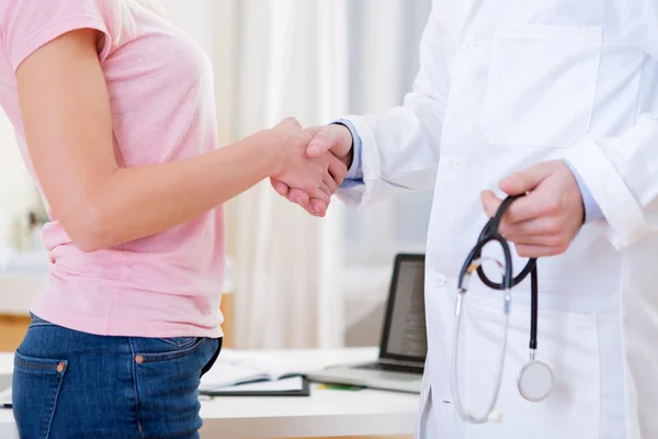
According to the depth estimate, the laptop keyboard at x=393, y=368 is 2.2 m from the camera.
